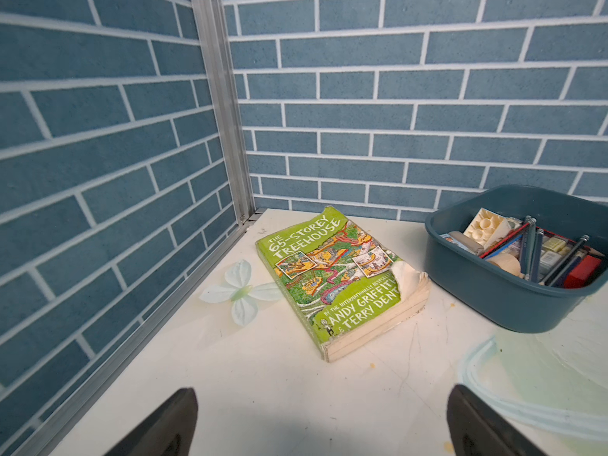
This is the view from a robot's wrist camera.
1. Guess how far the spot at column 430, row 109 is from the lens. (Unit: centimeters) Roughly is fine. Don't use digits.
thirty-seven centimetres
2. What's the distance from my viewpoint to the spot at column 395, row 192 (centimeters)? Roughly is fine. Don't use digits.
forty-five centimetres
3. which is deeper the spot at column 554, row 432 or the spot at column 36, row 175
the spot at column 36, row 175
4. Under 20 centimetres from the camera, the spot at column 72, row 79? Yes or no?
no
